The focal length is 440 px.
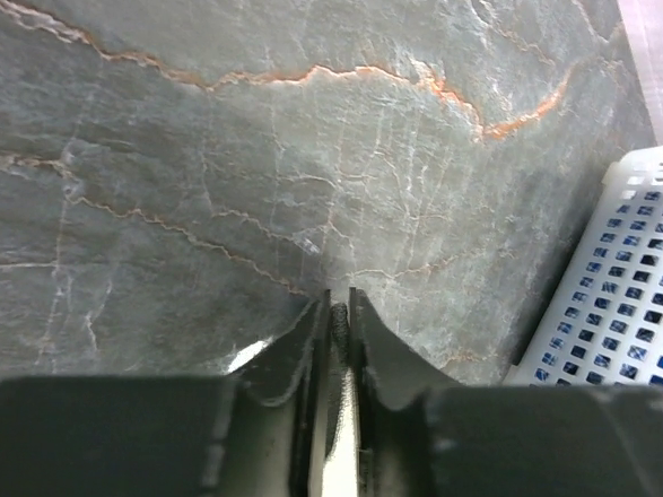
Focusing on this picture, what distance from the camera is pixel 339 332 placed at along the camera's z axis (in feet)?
0.502

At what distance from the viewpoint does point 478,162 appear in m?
0.191

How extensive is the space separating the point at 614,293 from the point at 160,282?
24.2cm

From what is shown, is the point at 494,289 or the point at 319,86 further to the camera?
the point at 494,289

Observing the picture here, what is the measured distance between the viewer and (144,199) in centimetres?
10.6

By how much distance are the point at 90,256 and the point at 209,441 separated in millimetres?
84

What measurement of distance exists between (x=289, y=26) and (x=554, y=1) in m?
0.145

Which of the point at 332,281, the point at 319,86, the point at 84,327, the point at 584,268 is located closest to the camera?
the point at 84,327

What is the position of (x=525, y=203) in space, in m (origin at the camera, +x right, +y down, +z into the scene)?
(0.103, -0.024, 0.231)

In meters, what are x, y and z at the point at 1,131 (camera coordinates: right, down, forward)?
(-0.063, -0.022, 0.086)

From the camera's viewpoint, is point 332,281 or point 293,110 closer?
point 293,110

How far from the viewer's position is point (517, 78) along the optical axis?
19.3 cm

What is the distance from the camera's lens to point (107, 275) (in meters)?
0.106

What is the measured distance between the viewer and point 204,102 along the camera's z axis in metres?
0.109

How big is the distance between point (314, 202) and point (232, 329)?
0.046 metres

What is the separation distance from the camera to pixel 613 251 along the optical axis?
0.843ft

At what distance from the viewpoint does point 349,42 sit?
0.130 metres
